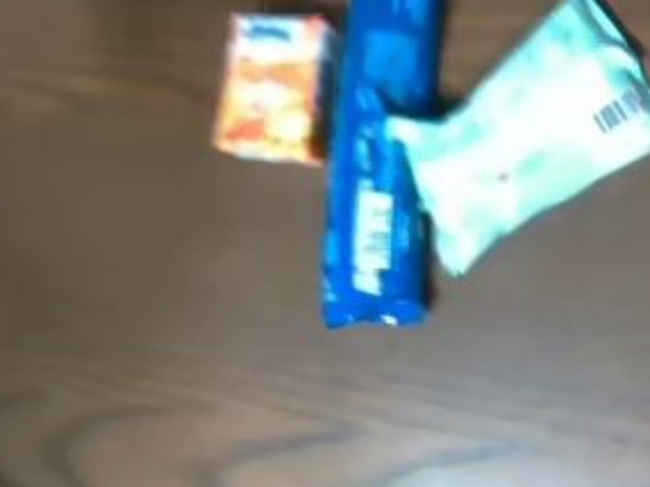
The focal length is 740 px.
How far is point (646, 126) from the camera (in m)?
0.325
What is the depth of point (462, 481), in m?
0.369
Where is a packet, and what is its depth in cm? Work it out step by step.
Pixel: (562, 117)
Opposite edges: (418, 189), (636, 59)
Apparent size = √((636 - 418)² + (189 - 59)²) = 254 px
Physical size ≈ 11.5 cm
Depth = focal length × physical size / apparent size = 740 × 11.5 / 254 = 33.5 cm
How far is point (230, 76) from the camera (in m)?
0.390
